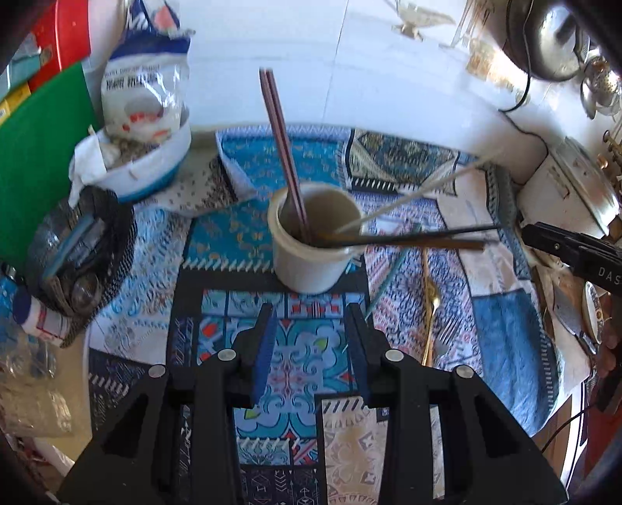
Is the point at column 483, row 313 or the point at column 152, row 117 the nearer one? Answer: the point at column 152, row 117
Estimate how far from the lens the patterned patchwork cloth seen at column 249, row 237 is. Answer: roughly 0.304 m
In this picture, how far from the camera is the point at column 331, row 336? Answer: roughly 0.252 m
